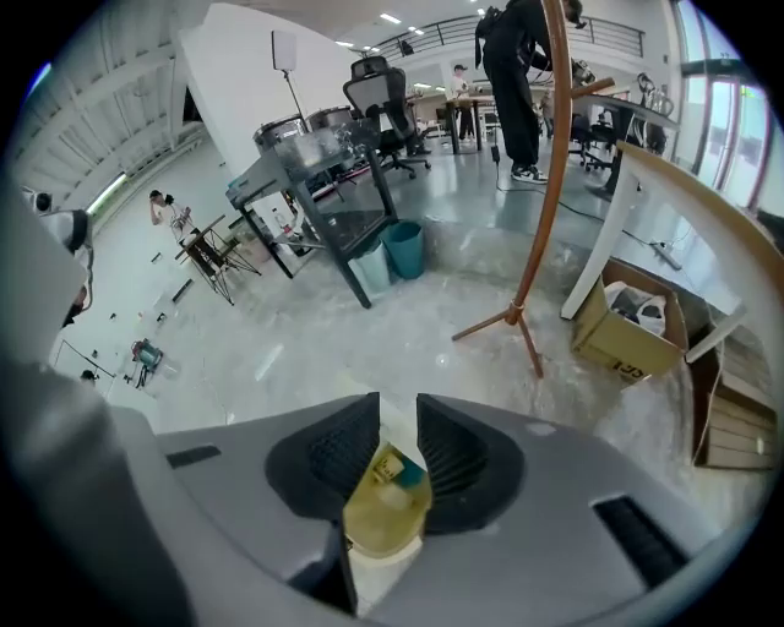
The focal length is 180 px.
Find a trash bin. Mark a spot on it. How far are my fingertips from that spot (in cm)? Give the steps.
Where the fingertips would meet: at (383, 394), depth ≈ 10.7 cm
Trash bin: at (404, 265), depth ≈ 101.7 cm
Ahead = object depth - fingertip depth = 101.7 - 10.7 = 91.0 cm
Right of the fingertips ≈ 6.0 cm
Down from the fingertips ≈ -29.2 cm
Total distance = √(ahead² + right² + down²) = √(91.0² + 6.0² + (-29.2)²) = 95.8 cm
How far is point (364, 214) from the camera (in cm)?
105.9
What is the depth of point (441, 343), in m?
0.81
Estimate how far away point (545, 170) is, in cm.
121.5
